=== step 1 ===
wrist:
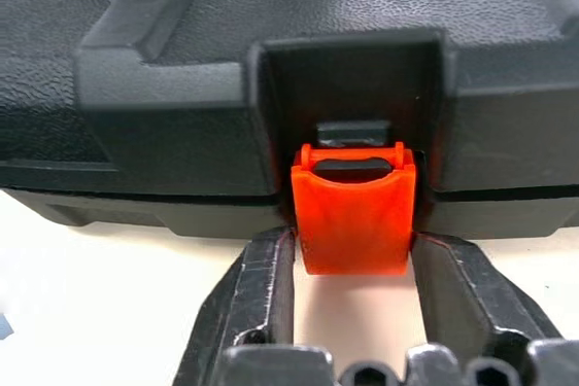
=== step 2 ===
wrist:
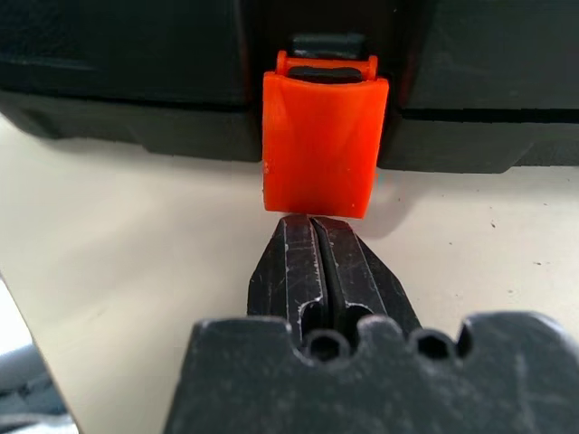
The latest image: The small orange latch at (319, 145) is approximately 2.6 cm in width.
